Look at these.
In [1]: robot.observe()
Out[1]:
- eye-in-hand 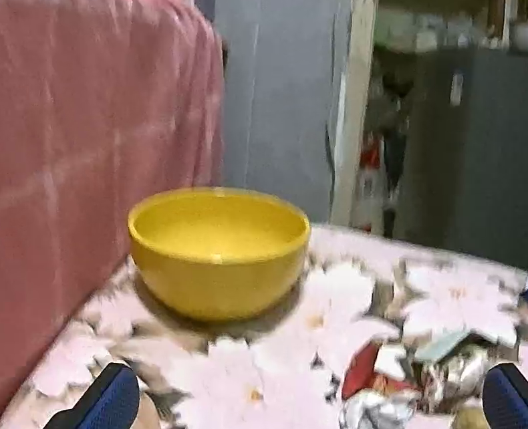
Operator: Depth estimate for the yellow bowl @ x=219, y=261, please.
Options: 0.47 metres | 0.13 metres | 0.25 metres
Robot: 0.25 metres
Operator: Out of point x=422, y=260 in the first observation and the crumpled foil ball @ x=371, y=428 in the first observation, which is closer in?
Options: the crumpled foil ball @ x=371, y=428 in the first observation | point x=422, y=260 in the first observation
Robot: the crumpled foil ball @ x=371, y=428 in the first observation
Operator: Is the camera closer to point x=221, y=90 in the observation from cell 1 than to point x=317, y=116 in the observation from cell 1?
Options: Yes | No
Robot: Yes
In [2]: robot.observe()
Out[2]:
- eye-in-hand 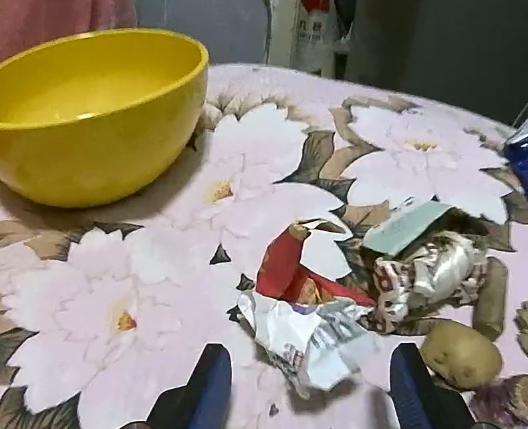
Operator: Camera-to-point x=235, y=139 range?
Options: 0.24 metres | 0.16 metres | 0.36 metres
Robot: 0.24 metres
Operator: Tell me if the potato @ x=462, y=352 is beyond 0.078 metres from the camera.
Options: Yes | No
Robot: Yes
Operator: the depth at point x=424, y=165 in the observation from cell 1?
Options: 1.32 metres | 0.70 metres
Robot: 1.32 metres
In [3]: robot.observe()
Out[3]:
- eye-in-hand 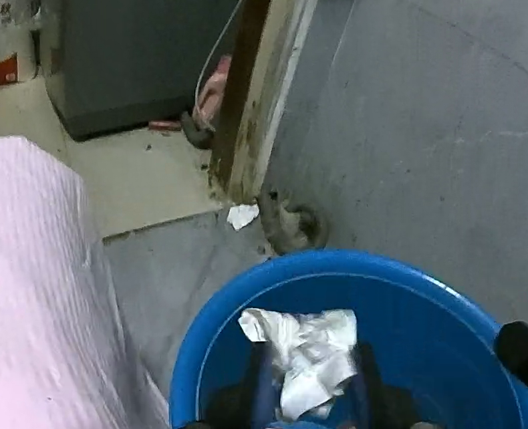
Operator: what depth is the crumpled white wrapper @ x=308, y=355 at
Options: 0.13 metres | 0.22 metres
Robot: 0.13 metres
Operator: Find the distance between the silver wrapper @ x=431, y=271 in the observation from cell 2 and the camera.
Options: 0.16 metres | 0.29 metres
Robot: 0.16 metres
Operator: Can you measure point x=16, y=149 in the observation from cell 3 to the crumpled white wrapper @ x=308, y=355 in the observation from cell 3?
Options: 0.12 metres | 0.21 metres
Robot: 0.21 metres
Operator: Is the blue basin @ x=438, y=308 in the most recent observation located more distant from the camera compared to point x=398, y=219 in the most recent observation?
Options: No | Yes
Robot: No
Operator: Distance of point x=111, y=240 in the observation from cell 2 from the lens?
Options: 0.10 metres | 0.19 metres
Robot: 0.19 metres
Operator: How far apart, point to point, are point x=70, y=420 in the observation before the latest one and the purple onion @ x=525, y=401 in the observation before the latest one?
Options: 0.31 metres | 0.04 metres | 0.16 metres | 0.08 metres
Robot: 0.16 metres
